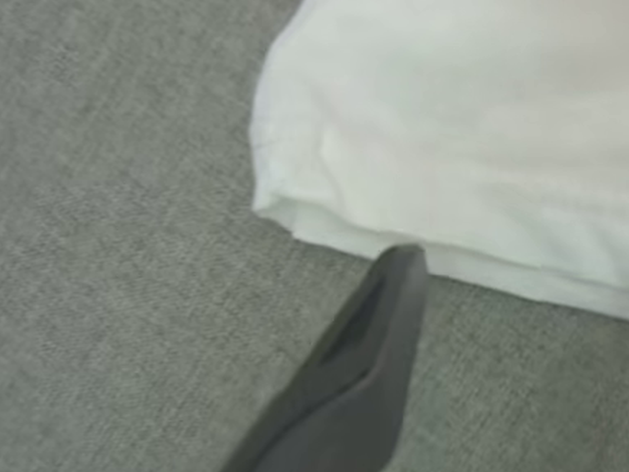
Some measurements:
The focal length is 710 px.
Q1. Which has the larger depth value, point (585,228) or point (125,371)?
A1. point (125,371)

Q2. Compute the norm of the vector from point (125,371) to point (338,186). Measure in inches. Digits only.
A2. 2.2

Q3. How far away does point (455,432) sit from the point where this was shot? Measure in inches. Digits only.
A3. 5.1

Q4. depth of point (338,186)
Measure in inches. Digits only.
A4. 5.2

